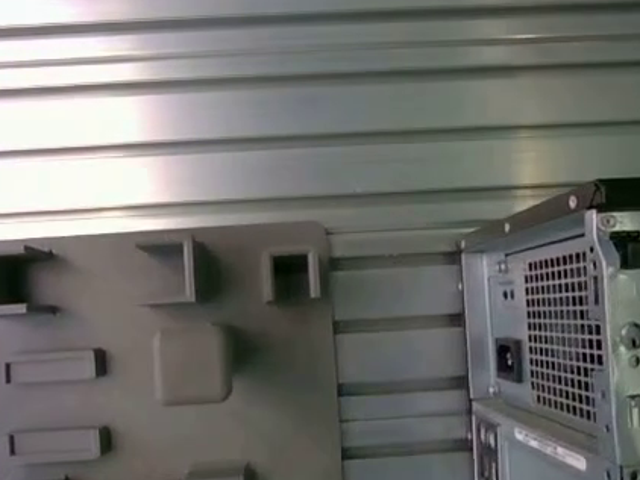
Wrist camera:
What is the depth value of the holder plate seen at 249,427, in centimeters? Number only.
35.6
Am I right that the spot at 599,255 is closer to the camera than the spot at 294,90, or not? (Y/N)
Y
closest to cam between the spot at 564,371 and the spot at 316,64?
spot at 564,371
